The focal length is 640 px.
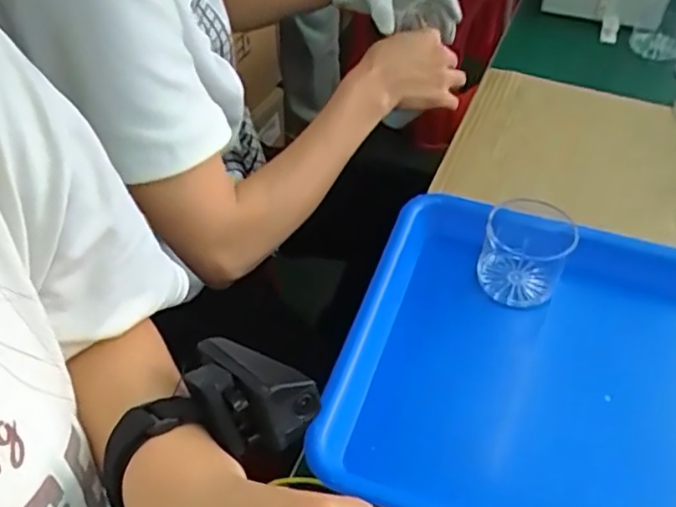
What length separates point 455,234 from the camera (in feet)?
1.616

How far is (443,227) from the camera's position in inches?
19.44

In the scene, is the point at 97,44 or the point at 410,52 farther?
the point at 410,52

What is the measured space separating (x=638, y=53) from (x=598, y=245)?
335 millimetres

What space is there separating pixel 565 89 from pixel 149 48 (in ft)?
1.325

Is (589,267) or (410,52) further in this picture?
(410,52)

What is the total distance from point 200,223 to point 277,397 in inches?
9.32

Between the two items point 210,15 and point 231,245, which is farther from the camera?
point 210,15

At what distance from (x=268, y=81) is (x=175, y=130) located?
81.0 cm

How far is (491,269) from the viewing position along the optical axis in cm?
47.9

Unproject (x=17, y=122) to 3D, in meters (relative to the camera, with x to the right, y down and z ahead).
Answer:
(-0.128, -0.052, 0.253)

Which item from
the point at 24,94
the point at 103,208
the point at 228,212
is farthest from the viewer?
the point at 228,212

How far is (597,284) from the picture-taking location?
0.487m

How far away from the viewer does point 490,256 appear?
0.472 metres

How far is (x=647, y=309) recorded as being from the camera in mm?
487

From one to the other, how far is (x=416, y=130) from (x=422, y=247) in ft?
1.363

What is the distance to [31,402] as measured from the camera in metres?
0.245

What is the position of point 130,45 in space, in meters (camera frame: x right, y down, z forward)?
(-0.126, -0.126, 0.388)

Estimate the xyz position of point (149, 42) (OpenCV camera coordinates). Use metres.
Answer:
(-0.115, -0.129, 0.393)

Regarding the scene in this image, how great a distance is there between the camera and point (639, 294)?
48.1 cm

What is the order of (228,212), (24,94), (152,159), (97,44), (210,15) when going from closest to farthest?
(24,94) < (97,44) < (152,159) < (228,212) < (210,15)

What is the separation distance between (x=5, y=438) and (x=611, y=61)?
681 mm

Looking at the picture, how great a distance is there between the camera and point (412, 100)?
1.889 feet
